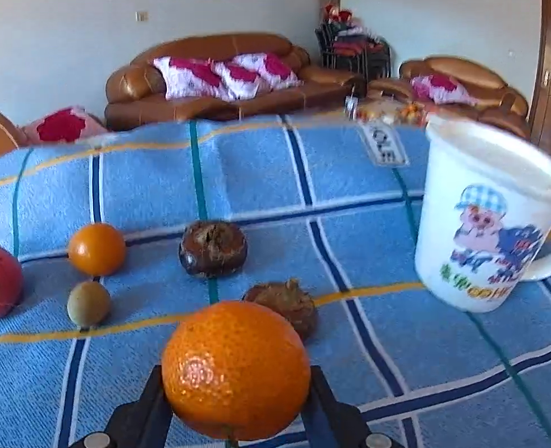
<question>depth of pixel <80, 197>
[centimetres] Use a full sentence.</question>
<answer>The depth of pixel <80, 197> is 23.3 centimetres.</answer>
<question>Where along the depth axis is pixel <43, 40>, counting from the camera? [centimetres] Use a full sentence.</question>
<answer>From the lens, pixel <43, 40> is about 173.6 centimetres away.</answer>
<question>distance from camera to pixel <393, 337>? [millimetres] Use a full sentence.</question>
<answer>Measured from the camera, pixel <393, 337> is 172 millimetres away.</answer>
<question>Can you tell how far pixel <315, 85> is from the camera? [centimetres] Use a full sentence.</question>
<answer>The camera sees pixel <315, 85> at a depth of 282.7 centimetres.</answer>
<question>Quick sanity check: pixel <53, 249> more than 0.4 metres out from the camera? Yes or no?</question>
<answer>No</answer>
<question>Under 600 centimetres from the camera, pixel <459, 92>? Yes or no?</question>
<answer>Yes</answer>
